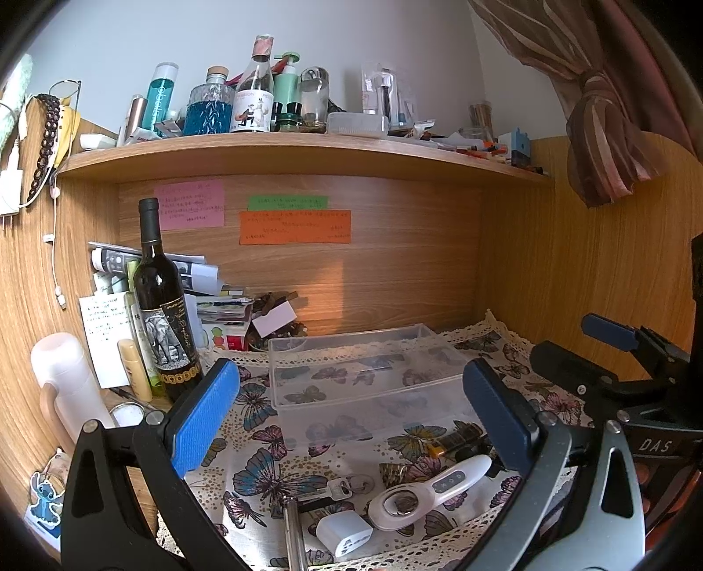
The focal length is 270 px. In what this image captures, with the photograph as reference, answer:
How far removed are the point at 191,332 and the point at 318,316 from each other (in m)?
0.26

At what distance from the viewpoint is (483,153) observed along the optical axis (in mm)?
308

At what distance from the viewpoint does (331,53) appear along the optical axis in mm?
406

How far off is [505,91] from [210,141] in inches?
25.43

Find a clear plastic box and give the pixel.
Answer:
(360, 372)

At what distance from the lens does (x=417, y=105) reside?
0.48 metres

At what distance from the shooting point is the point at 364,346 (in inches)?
19.22

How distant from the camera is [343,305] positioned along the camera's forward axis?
1.747 ft

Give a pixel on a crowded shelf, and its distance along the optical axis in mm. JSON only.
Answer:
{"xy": [285, 150], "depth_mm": 262}

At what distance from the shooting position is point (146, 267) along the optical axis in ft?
0.84

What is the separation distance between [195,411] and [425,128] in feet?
1.06

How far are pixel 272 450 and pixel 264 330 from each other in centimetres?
20.9

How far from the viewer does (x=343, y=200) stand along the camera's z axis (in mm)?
481

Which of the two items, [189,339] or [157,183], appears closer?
[189,339]

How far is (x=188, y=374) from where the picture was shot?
0.975ft

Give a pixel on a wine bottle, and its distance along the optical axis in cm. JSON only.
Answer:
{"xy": [161, 308], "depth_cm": 26.2}

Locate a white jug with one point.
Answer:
(65, 386)

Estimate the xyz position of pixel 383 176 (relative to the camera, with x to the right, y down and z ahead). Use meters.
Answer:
(0.058, -0.197, 0.466)

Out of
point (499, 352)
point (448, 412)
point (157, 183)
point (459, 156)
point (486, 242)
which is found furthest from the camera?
point (486, 242)

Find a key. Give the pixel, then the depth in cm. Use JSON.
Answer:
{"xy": [343, 486], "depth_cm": 21.3}

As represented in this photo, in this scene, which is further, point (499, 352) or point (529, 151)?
point (499, 352)

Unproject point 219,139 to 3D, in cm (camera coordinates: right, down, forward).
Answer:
(-13.2, -14.5, 21.8)

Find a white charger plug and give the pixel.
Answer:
(342, 530)
